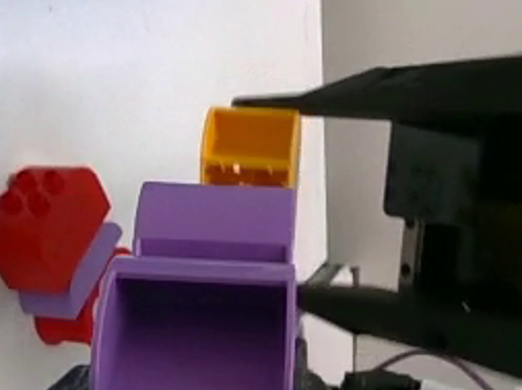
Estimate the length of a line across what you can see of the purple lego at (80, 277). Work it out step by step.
Real span ≈ 5.6 cm
Endpoints: (33, 316), (115, 250)
Span in pixels = √((115 - 33)² + (316 - 250)²) = 105 px
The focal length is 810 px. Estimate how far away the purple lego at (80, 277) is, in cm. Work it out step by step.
Distance from the camera = focal length · real span / span in pixels = 810 · 5.6 / 105 = 43.2 cm
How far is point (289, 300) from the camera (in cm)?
13.8
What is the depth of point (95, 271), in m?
0.426
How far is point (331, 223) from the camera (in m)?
1.031
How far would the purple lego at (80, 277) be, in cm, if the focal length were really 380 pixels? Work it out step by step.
Distance from the camera = focal length · real span / span in pixels = 380 · 5.6 / 105 = 20.3 cm
